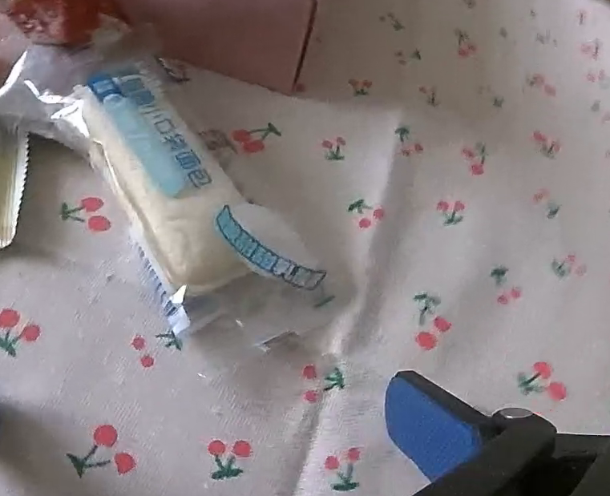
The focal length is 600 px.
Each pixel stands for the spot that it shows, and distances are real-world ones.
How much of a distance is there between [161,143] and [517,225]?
12.6 cm

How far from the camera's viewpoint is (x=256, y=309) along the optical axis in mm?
166

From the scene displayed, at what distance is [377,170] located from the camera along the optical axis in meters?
0.208

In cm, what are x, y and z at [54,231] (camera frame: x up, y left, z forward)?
(0.5, 7.4, 16.8)

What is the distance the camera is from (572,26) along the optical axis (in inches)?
12.06

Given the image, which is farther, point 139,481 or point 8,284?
point 8,284

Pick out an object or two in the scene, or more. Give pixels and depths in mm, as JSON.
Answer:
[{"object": "white bread roll", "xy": [182, 185], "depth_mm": 166}, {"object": "pink box", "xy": [110, 1], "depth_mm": 206}]

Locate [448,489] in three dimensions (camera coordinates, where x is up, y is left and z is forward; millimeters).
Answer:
(-31, -20, 73)

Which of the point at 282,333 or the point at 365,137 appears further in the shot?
the point at 365,137

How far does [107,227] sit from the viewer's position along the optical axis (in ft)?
0.566

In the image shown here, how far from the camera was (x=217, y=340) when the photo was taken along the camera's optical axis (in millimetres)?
159

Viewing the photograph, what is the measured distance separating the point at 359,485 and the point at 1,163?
14.2 cm

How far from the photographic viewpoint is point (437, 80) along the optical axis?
9.68 inches

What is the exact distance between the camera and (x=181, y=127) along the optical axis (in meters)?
0.178

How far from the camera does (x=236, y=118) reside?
0.211m

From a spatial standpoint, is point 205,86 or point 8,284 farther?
point 205,86

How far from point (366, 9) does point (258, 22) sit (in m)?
0.092

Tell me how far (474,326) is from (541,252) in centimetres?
4.5
